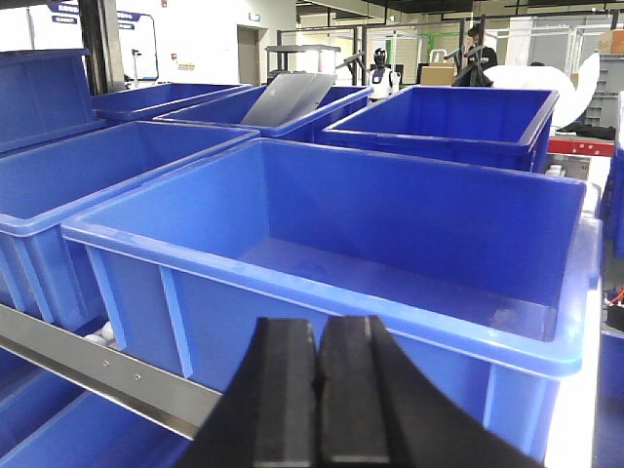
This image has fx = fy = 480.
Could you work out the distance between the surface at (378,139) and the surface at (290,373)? About 73.2 centimeters.
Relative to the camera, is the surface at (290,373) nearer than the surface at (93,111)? yep
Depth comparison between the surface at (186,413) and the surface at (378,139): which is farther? The surface at (378,139) sits farther back.
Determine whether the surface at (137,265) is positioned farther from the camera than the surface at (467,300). nope
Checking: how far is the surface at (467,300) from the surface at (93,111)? About 88.1 centimeters apart.
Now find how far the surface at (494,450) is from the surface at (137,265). Somewhere around 44.6 centimeters.
